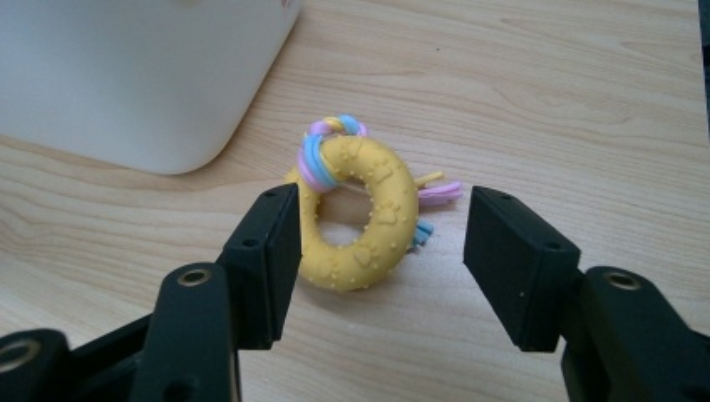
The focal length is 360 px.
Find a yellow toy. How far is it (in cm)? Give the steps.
Location: (340, 158)
Edges: (311, 280), (391, 150)
Apparent size = √((391 − 311)² + (280 − 150)²) = 153 px
Actual size ≈ 6.5 cm
Depth = focal length × actual size ÷ apparent size = 360 × 6.5 ÷ 153 = 15.3 cm
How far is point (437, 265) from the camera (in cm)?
17.4
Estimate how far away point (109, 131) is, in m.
0.158
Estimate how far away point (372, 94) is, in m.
0.222
